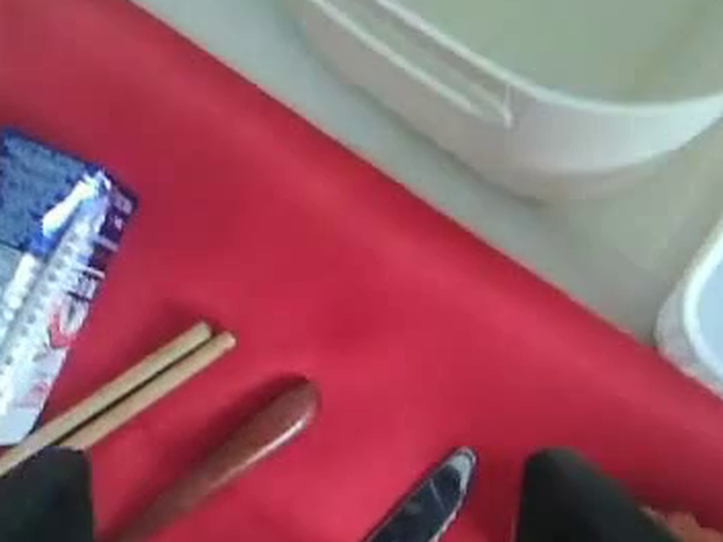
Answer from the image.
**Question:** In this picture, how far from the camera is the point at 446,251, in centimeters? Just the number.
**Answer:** 35.6

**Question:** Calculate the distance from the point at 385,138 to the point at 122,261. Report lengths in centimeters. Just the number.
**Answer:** 10.7

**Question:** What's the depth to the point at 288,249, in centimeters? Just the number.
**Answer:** 36.3

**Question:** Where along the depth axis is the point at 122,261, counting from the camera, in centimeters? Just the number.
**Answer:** 36.8

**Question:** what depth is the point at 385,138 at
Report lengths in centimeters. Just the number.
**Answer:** 37.2

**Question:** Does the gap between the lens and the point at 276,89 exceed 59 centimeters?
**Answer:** No.

